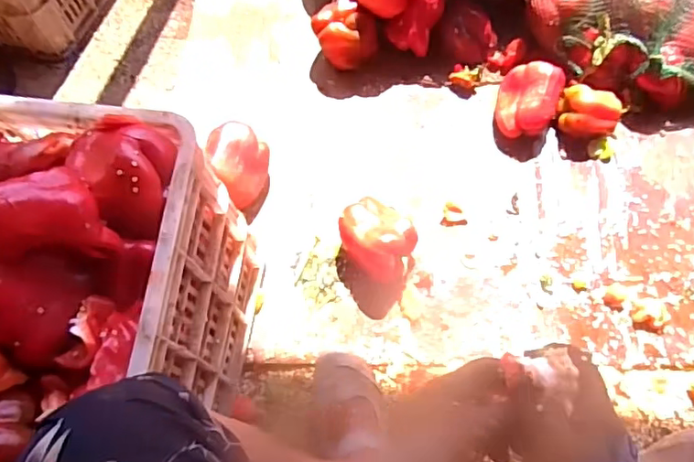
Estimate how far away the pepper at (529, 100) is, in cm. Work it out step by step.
Edge pixels: (530, 61), (530, 137)
Real span ≈ 12.0 cm
Span in the image = 137 − 61 = 76 px
Focal length ≈ 560 px
Depth = focal length × real span / span in the image = 560 × 12.0 / 76 = 88.4 cm
